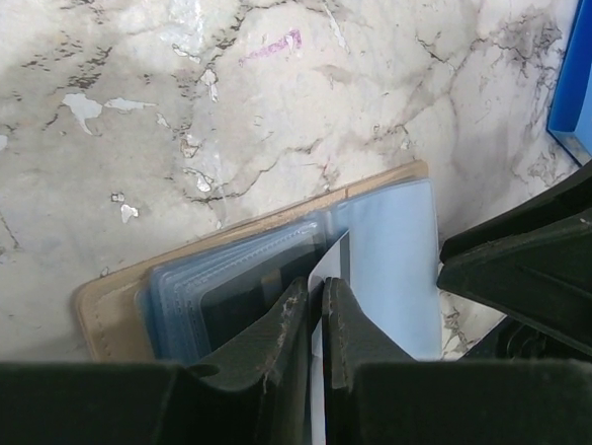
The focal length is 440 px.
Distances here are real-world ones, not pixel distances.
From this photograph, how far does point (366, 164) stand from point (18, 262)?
125mm

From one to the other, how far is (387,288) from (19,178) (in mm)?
149

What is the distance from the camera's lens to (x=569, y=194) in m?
0.190

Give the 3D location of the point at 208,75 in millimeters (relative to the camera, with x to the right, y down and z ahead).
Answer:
(-25, -42, 129)

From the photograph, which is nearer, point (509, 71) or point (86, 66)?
point (86, 66)

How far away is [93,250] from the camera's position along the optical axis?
117 millimetres

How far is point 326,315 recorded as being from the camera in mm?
115

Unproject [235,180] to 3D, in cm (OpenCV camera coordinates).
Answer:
(-1.9, -1.3, 14.1)

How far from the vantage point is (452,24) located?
0.205 m

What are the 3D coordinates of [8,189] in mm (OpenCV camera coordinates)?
(-63, -7, 103)

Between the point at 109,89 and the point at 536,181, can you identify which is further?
the point at 536,181

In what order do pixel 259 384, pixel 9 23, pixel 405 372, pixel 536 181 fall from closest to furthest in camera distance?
1. pixel 405 372
2. pixel 259 384
3. pixel 9 23
4. pixel 536 181

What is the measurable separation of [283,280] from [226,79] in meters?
0.070

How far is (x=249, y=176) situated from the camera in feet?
0.475

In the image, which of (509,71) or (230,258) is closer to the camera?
(230,258)

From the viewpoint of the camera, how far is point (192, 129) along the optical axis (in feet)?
0.422

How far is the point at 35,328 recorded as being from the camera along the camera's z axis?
0.367 feet

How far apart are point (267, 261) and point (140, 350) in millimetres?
48

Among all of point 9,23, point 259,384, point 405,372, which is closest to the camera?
point 405,372

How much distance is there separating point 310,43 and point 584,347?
0.167 meters

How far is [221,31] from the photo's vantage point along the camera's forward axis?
129 mm

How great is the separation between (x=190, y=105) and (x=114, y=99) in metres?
0.020

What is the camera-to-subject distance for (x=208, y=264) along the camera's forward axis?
0.136 m
